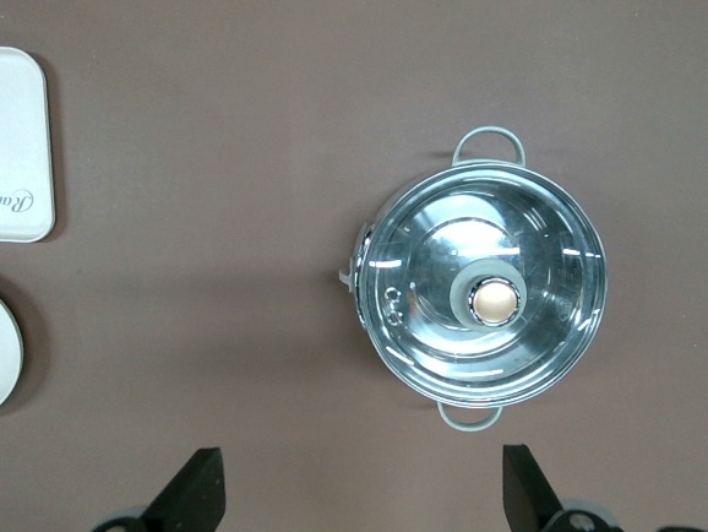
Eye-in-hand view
Prompt: Quick check: width of the pot located at (486, 296)? Roughly is fine.
Response: About 24 cm

Prompt: Where along the depth axis is the pot located at (486, 296), counting from the camera? Roughly is fine.
Response: About 41 cm

